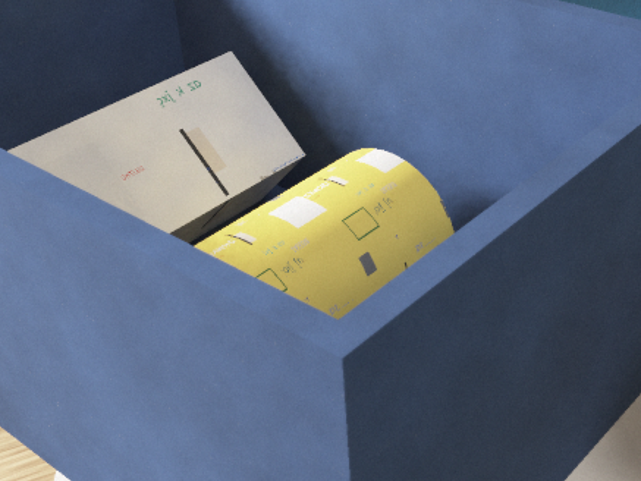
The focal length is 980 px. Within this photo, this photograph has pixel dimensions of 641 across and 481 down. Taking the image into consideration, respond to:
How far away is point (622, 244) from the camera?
0.389 meters

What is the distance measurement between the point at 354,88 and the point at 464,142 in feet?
0.260

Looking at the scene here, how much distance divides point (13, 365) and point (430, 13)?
26.8 cm

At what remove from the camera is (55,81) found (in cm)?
60.7

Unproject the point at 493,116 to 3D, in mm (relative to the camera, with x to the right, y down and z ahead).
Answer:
(91, -65, 511)

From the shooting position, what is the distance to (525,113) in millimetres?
495

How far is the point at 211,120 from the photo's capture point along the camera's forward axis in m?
0.575

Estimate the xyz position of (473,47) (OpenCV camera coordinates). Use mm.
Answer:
(78, -98, 500)

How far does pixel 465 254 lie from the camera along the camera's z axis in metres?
0.297

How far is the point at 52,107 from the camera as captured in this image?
2.006 feet

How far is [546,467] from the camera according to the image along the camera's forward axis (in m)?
0.413

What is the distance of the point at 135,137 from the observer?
54.7 centimetres

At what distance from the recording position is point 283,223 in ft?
1.520

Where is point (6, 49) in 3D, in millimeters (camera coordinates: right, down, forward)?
(-179, -109, 576)
